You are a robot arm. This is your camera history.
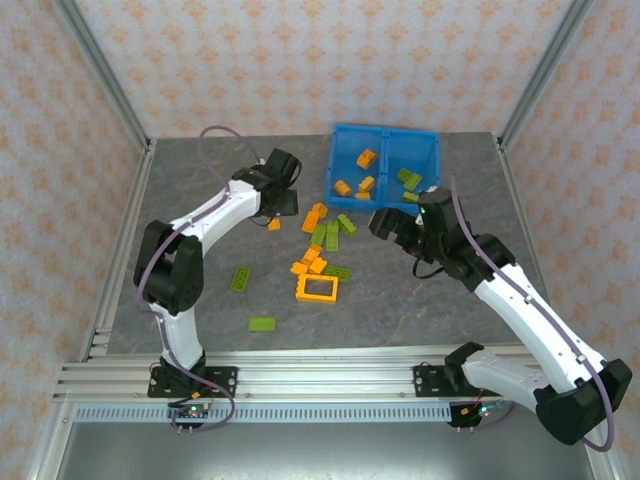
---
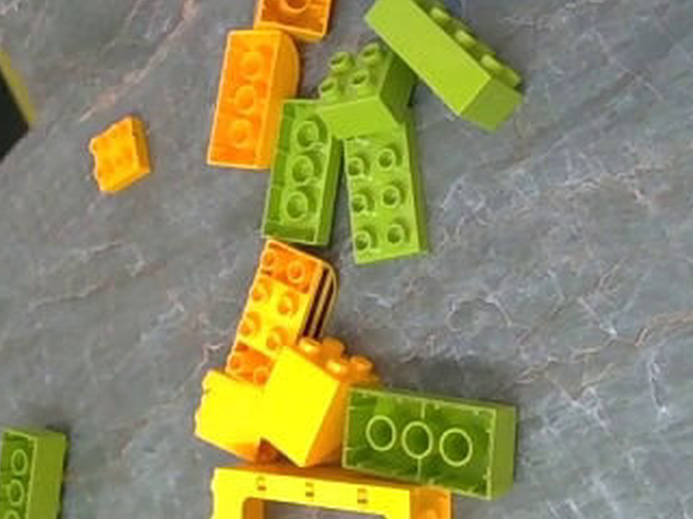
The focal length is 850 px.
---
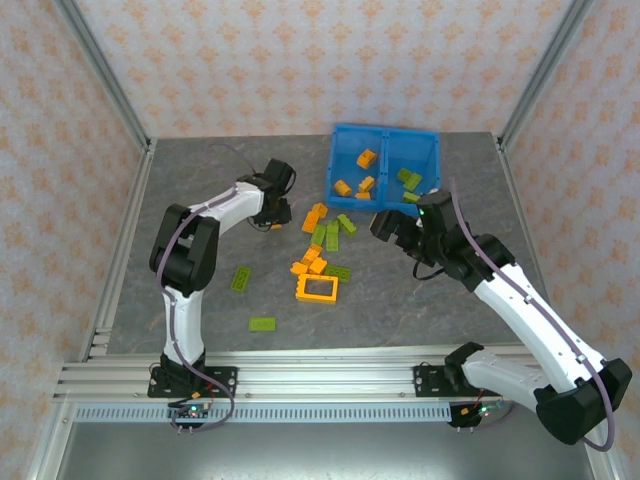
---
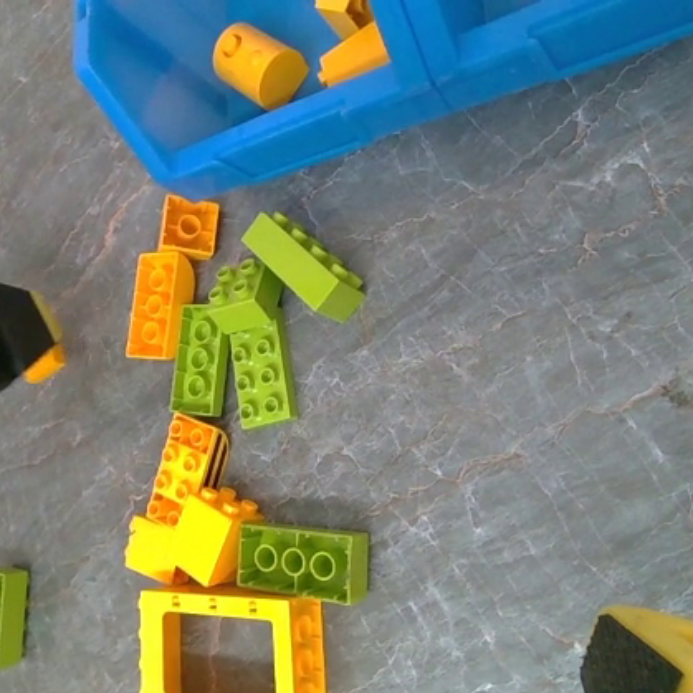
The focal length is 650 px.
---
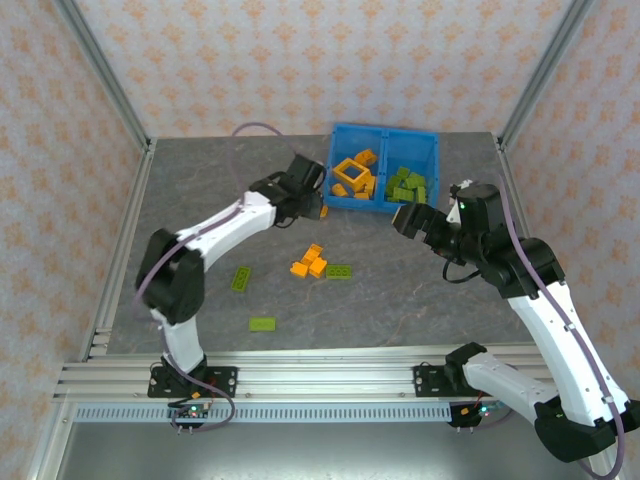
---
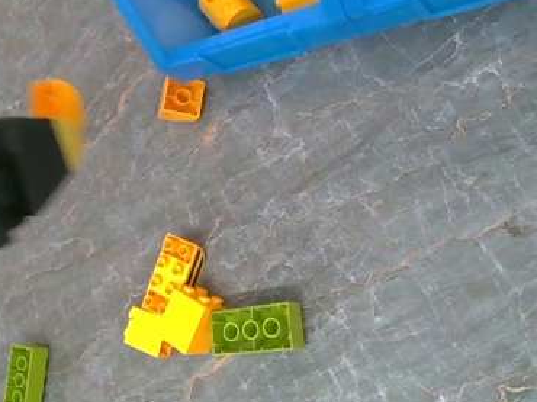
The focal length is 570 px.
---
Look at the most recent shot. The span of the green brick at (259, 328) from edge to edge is 32 mm.
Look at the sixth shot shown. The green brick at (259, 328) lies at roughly 392 mm from the camera.
